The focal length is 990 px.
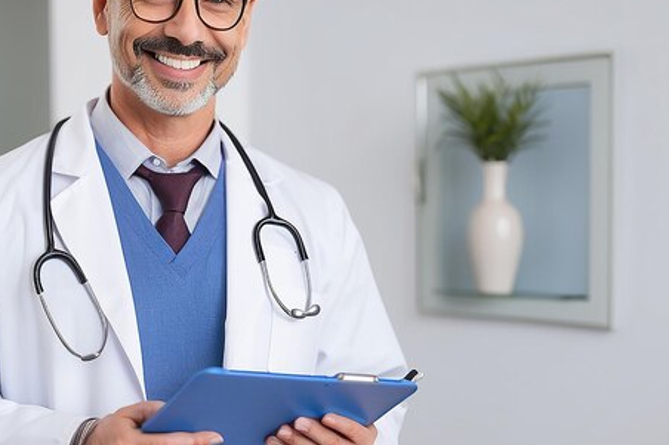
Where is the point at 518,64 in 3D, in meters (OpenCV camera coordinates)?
(0.43, -0.37, 2.31)

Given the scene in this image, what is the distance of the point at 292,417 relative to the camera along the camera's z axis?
119 cm

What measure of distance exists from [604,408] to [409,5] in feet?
3.59

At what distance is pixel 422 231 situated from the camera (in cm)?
252

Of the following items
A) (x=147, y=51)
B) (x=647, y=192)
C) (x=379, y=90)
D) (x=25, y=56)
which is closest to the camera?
(x=147, y=51)

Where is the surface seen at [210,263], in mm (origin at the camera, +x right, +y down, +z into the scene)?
(-182, 61, 1451)

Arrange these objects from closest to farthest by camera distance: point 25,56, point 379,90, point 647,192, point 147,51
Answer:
point 147,51 < point 647,192 < point 379,90 < point 25,56

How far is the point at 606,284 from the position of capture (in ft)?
7.25

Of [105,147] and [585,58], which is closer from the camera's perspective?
[105,147]

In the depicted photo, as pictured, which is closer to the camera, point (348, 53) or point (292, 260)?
point (292, 260)

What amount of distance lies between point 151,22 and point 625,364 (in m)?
1.37

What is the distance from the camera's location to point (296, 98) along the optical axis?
9.25ft

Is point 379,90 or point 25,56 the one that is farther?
point 25,56

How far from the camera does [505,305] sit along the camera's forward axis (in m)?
2.37

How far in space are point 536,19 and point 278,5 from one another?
2.81ft

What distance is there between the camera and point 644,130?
216 centimetres

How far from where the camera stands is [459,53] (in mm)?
2431

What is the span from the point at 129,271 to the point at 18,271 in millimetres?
153

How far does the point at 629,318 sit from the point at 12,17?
87.8 inches

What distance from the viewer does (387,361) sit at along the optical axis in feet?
5.24

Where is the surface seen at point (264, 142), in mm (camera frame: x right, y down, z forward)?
(-208, -236, 2908)

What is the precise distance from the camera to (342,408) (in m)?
1.20

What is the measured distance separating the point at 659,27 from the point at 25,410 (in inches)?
60.3
